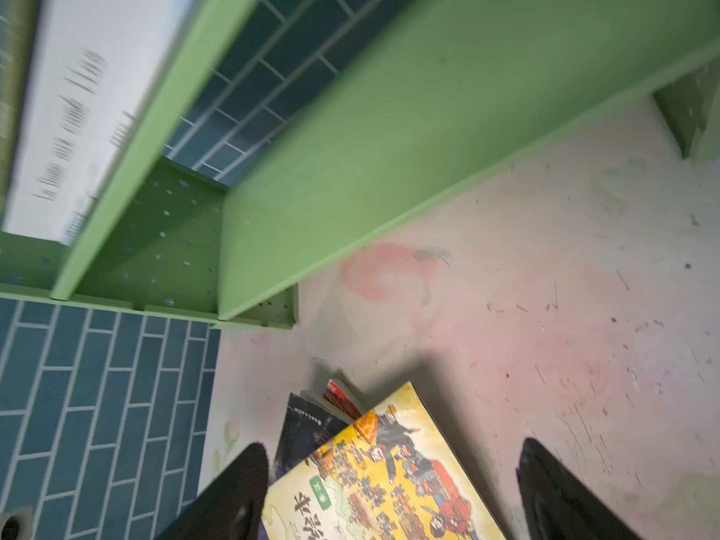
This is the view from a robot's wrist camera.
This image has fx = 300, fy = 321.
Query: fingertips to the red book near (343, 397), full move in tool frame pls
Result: left 54 millimeters, down 205 millimeters, forward 216 millimeters
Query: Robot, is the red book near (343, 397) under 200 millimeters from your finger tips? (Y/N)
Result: N
